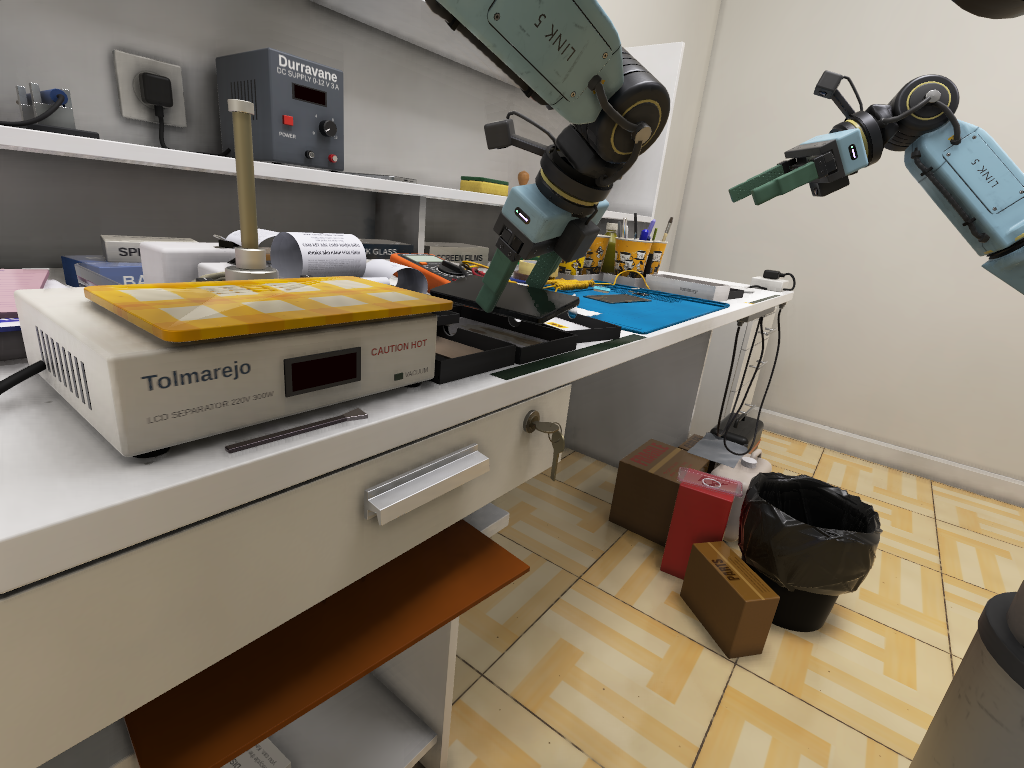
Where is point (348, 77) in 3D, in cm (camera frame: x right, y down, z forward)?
(-31.4, -58.9, 97.5)

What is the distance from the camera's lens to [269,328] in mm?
282

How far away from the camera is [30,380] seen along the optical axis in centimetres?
34.0

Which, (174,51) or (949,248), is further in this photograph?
(949,248)

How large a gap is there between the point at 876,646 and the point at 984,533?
0.953m

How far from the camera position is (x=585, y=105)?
1.244 ft

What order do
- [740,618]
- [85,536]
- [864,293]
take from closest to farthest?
[85,536]
[740,618]
[864,293]

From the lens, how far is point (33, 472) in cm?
24.0

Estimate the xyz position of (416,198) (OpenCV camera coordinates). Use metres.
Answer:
(-0.192, -0.373, 1.019)

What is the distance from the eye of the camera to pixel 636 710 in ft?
3.229

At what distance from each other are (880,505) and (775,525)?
1.057 m

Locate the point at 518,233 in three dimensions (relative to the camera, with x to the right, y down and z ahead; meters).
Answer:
(0.006, -0.138, 0.465)

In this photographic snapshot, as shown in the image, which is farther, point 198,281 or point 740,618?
point 740,618

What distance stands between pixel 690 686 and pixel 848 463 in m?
1.622

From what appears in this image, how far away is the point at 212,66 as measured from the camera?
797 millimetres

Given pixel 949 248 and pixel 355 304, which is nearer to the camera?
pixel 355 304

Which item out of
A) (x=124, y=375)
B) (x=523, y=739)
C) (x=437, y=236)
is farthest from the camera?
(x=437, y=236)

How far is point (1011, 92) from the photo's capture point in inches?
70.36

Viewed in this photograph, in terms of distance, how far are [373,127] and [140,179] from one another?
45.0cm

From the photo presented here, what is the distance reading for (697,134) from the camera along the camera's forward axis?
243.4 cm

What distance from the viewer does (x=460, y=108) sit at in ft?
3.975

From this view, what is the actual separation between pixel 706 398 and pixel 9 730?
2214mm

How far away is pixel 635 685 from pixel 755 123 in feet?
7.657
